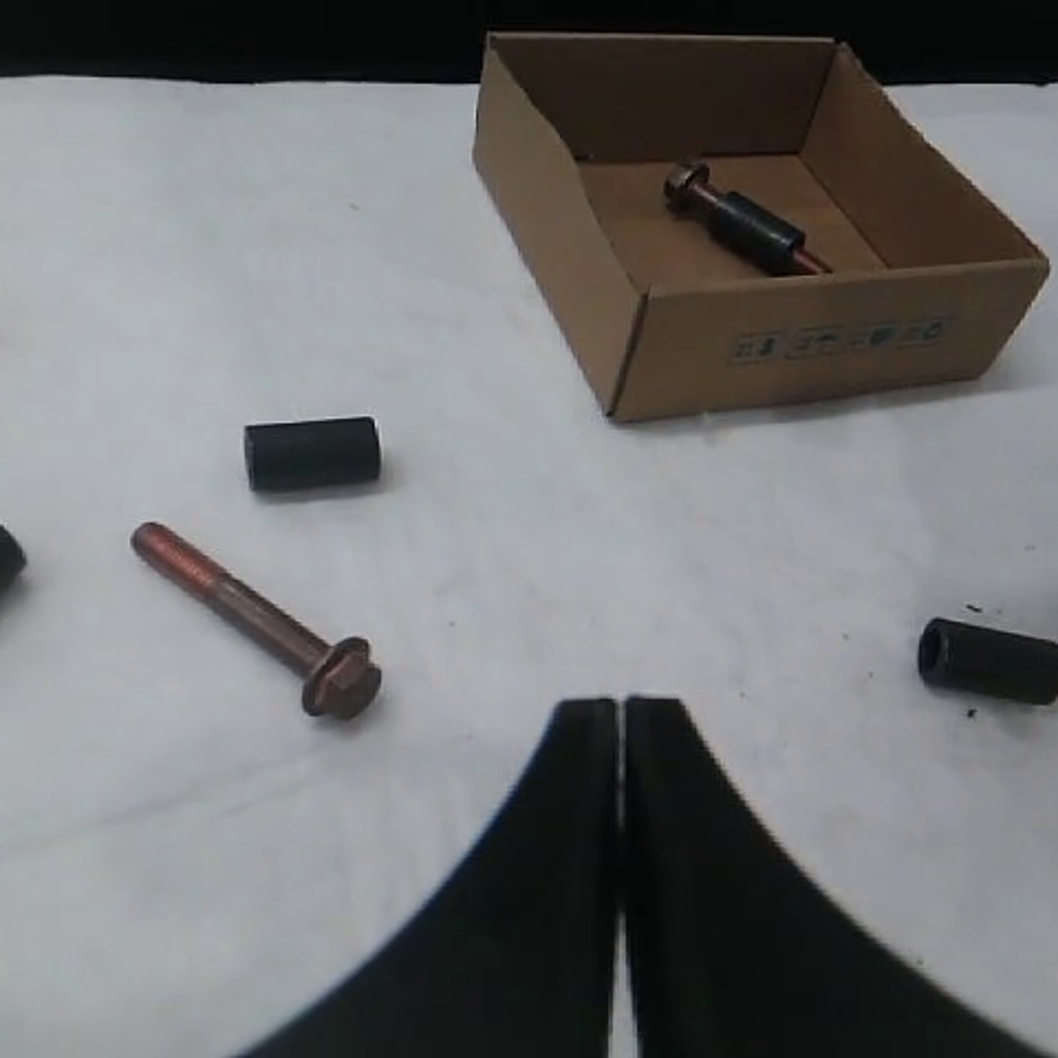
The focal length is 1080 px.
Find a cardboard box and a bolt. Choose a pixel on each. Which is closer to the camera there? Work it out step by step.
Cardboard box: pixel (675, 329), depth ≈ 30.5 cm
Bolt: pixel (340, 677), depth ≈ 23.5 cm
Compare the depths: 23.5 < 30.5
Answer: bolt
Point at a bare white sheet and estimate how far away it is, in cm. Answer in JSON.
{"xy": [150, 860], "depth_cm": 21.6}
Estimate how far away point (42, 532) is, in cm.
26.2
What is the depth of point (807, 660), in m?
0.284
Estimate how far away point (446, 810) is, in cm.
23.6
